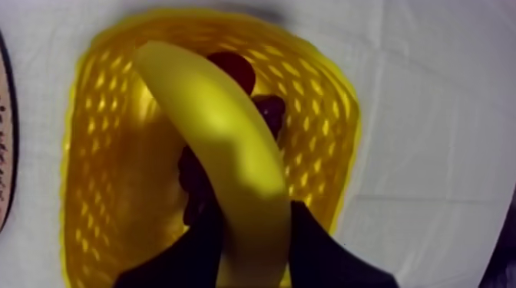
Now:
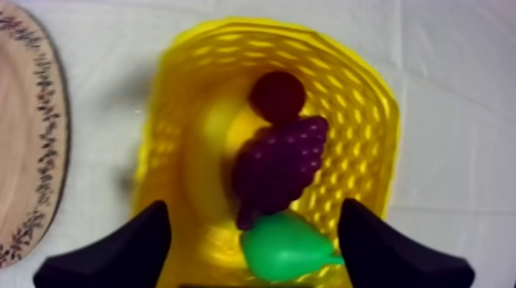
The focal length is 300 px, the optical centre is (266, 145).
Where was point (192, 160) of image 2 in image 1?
[137, 150]
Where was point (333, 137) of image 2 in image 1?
[289, 124]
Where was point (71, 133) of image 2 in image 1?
[17, 126]
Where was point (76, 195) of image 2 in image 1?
[28, 187]
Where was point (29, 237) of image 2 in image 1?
out of view
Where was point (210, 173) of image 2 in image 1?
[156, 163]
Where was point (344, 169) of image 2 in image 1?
[298, 164]
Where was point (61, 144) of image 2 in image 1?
[8, 138]
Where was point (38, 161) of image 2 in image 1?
out of view
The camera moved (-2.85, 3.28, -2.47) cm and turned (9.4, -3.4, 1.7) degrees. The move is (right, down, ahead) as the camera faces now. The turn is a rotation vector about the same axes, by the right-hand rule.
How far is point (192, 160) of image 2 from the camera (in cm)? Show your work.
Same point in image 1: (137, 150)
Lens distortion: too large to triangulate
Depth by eye ≈ 26.5 cm
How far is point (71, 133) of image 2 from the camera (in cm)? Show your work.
Same point in image 1: (17, 126)
Lens distortion: too large to triangulate
Depth by eye ≈ 23.9 cm
